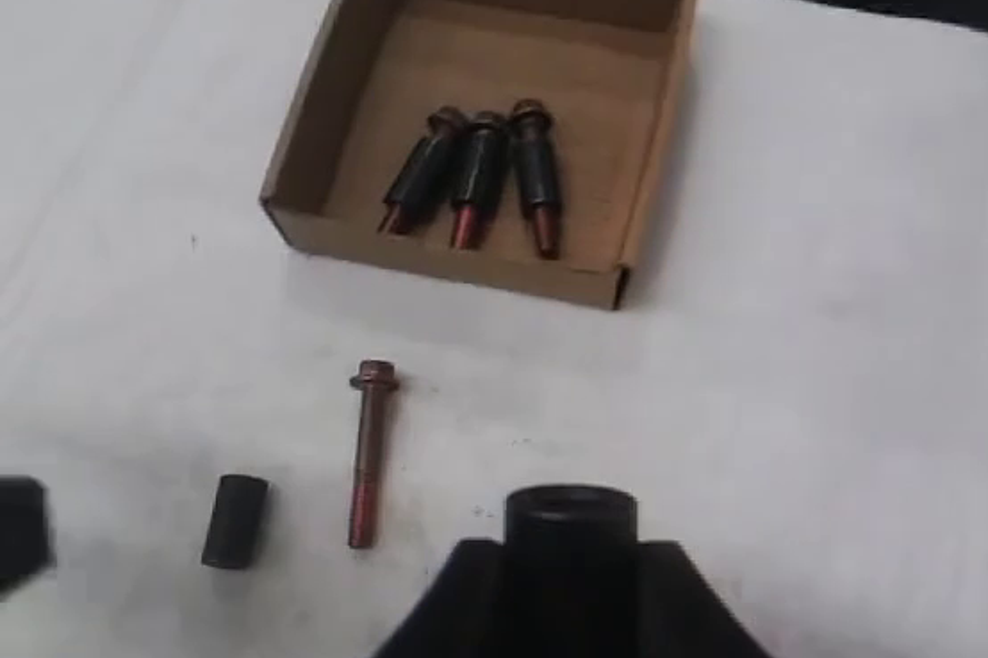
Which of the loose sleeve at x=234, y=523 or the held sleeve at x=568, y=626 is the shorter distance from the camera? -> Pretty sure it's the held sleeve.
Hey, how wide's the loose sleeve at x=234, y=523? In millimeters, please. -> It's about 18 millimeters across.
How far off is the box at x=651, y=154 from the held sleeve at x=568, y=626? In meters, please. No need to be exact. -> I'd say 0.28 meters.
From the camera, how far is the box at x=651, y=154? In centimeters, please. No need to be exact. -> Roughly 36 centimeters.
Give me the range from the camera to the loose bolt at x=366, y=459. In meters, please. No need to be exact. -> Looks like 0.35 meters.
